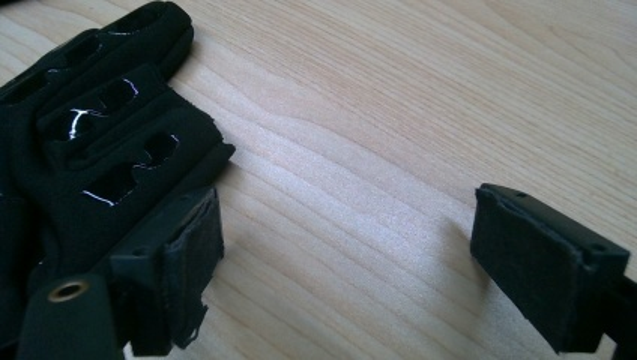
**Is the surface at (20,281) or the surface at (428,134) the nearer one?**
surface at (20,281)

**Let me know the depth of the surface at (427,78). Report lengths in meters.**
0.138

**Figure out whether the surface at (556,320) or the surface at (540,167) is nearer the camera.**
surface at (556,320)

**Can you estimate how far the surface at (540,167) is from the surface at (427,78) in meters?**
0.055

